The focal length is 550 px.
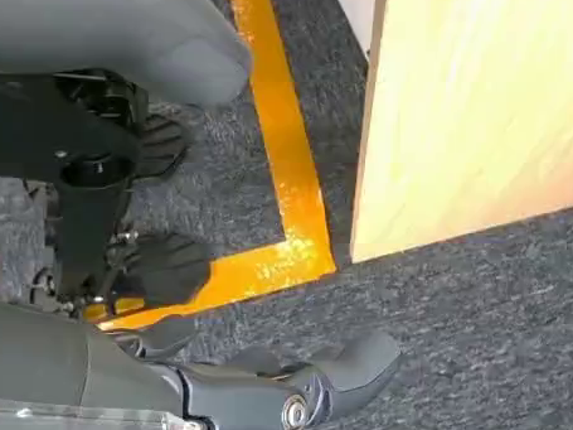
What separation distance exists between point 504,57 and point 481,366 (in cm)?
45.2

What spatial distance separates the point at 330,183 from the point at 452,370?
0.30 metres

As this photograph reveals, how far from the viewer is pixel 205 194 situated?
80.5cm

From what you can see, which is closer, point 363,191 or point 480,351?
point 363,191

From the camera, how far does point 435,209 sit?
627 millimetres

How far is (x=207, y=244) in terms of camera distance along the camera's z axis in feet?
2.54

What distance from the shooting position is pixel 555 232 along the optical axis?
2.465 feet

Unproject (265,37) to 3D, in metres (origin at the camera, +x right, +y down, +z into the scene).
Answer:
(-0.037, -0.298, 0.909)

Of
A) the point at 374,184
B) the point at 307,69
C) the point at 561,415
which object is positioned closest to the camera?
the point at 374,184

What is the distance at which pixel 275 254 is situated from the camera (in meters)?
0.76

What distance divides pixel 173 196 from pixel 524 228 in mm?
496

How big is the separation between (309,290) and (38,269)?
0.40 metres

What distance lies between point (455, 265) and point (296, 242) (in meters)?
0.21

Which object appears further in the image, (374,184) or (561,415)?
(561,415)

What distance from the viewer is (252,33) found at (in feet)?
2.99

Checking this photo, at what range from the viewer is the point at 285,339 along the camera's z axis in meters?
0.72

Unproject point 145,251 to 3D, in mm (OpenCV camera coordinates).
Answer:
(-200, 51, 758)

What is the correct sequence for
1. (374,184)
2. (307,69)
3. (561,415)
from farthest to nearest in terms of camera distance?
1. (307,69)
2. (561,415)
3. (374,184)

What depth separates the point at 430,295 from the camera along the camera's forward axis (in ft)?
2.39

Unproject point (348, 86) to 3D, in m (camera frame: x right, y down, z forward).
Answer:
(0.095, -0.202, 0.862)

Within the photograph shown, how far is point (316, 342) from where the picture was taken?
71.6 centimetres

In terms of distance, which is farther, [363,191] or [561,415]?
[561,415]

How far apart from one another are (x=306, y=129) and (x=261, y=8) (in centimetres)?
25.6
